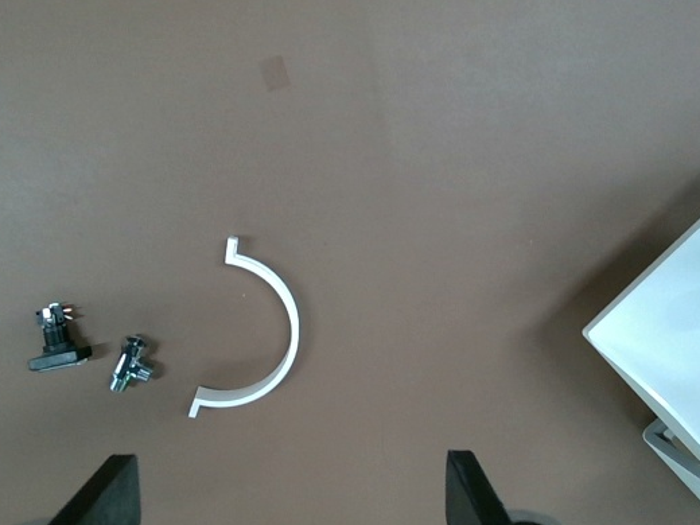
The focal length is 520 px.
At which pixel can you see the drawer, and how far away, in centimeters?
(675,369), 55.0 centimeters

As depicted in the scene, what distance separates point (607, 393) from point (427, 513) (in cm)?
24.8

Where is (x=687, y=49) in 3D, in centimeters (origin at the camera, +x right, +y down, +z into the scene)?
(34.3, -21.8, 54.4)

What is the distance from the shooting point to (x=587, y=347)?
590 mm

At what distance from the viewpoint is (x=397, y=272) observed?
556 millimetres

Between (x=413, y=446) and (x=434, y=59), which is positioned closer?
(x=434, y=59)

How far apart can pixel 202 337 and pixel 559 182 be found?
1.345 feet

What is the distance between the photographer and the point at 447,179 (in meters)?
0.544

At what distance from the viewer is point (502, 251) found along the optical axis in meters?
0.562

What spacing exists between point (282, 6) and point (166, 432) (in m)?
0.459

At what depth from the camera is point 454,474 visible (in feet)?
0.456

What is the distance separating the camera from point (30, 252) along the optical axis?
1.697ft

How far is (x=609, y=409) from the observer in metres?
0.604

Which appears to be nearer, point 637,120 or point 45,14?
point 45,14

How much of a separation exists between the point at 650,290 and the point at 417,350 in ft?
0.772

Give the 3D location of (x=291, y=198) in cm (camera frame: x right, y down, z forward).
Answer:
(-6.0, -6.5, 53.3)

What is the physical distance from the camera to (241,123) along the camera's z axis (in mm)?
516
